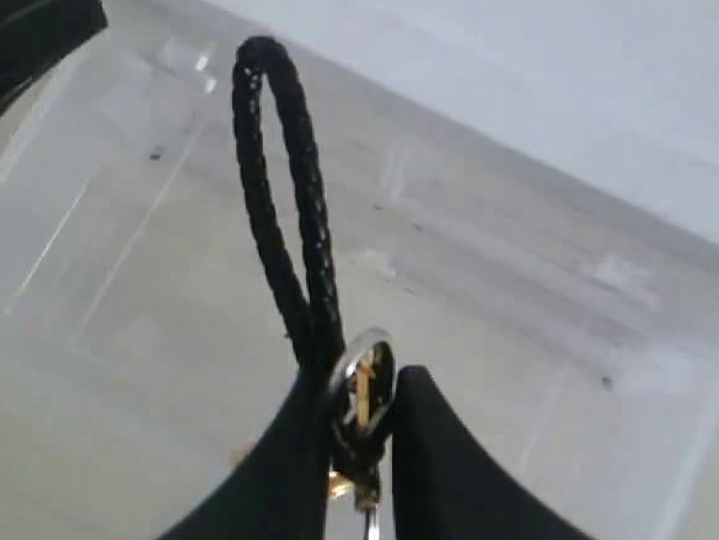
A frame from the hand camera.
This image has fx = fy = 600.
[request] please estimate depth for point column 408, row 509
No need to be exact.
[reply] 0.09 m
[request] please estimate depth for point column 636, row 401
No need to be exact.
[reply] 0.38 m
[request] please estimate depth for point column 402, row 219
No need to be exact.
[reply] 0.40 m
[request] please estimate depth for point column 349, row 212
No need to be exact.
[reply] 0.40 m
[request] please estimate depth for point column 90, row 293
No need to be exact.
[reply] 0.39 m
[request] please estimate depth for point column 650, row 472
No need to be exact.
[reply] 0.38 m
